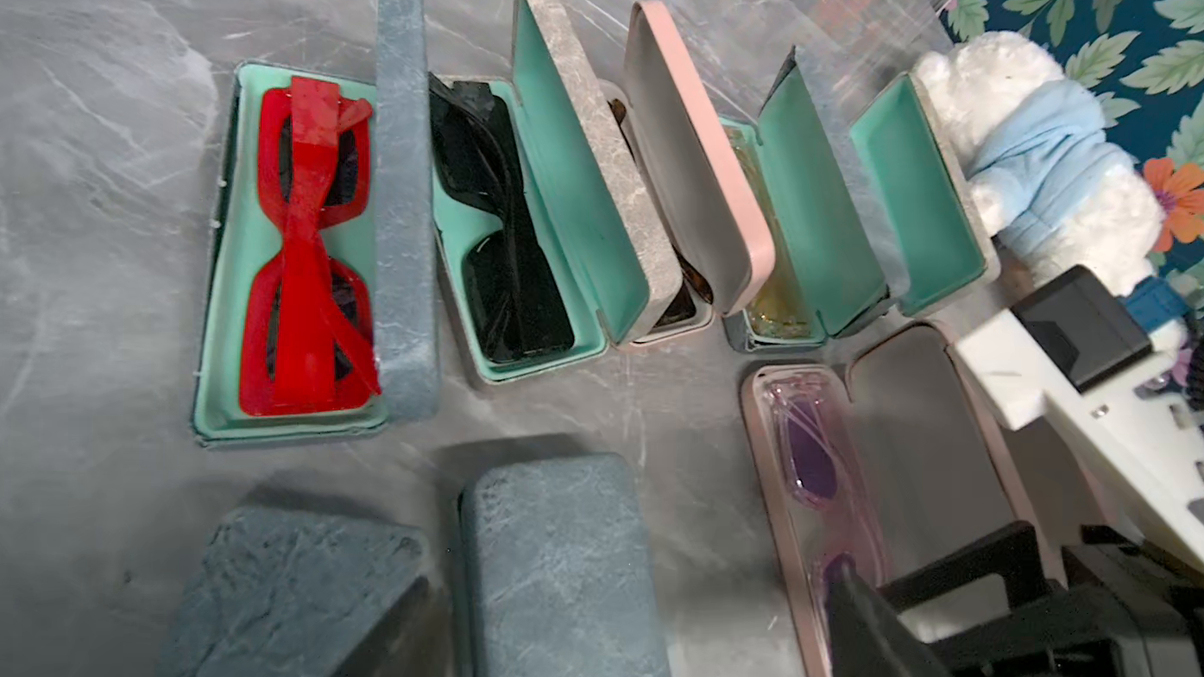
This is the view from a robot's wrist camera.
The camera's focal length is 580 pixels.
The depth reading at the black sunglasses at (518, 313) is 0.267 m.
